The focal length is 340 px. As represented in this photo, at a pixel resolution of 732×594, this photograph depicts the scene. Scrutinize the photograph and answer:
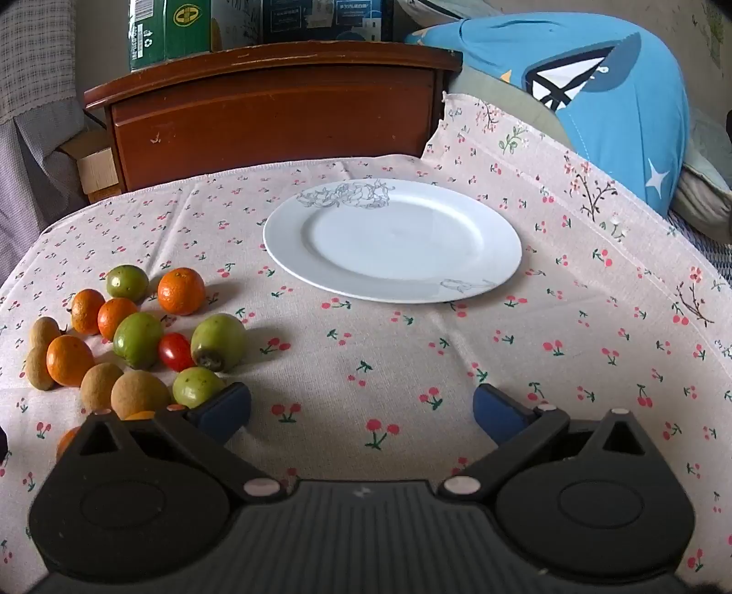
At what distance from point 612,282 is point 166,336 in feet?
0.997

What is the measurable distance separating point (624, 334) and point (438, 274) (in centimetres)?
14.2

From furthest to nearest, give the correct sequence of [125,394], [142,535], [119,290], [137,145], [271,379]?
1. [137,145]
2. [119,290]
3. [271,379]
4. [125,394]
5. [142,535]

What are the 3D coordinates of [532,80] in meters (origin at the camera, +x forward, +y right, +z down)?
(0.237, 0.160, -0.214)

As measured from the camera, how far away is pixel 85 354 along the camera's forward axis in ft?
0.481

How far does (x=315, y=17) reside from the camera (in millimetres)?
442

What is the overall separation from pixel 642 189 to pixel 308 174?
1.147 ft

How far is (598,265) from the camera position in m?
0.218

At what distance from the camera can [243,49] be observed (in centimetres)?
28.6

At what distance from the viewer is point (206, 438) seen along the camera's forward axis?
71 mm

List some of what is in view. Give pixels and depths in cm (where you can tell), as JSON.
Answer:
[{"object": "brown wooden cabinet", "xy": [274, 114], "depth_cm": 36.3}, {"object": "green fruit", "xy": [196, 386], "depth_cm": 12.9}, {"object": "blue cushion", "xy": [617, 91]}, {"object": "tomato", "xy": [176, 350], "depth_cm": 15.7}, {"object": "white plate", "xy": [394, 240], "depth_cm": 26.2}]

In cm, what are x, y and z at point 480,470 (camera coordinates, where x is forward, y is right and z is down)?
(6.1, 2.4, 3.3)

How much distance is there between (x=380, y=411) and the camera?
0.149m

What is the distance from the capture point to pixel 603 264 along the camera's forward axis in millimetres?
215

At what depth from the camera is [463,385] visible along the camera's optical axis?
16.0 centimetres

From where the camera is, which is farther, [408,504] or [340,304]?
[340,304]

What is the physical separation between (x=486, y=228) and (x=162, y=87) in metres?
0.401
